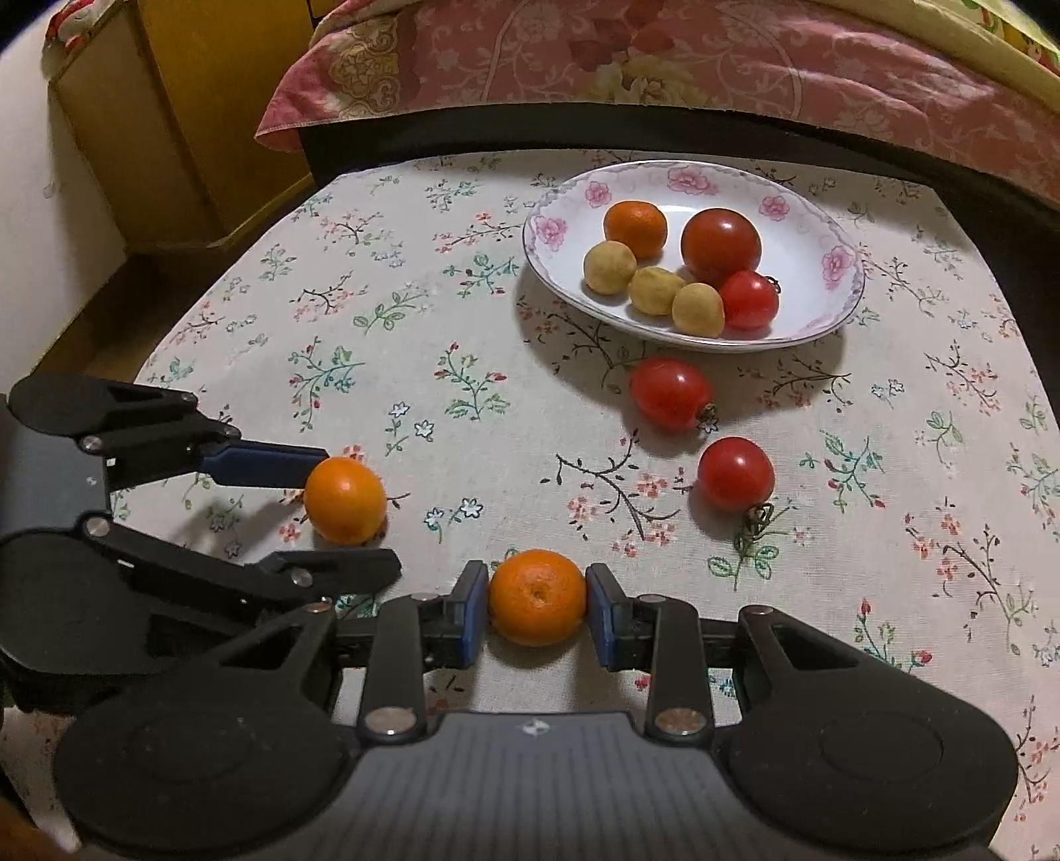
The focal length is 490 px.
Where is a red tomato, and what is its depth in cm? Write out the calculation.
Location: (671, 393)
Opposite edges: (640, 362), (698, 420)
Size in pixels = √((698 - 640)² + (420 - 362)²) = 82 px
True size ≈ 3.3 cm
Depth = focal length · true size / size in pixels = 490 · 3.3 / 82 = 19.7 cm
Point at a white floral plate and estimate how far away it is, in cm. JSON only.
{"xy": [807, 252], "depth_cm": 24.2}
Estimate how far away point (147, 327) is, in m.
0.804
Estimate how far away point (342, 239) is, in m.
0.328
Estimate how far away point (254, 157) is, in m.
0.651
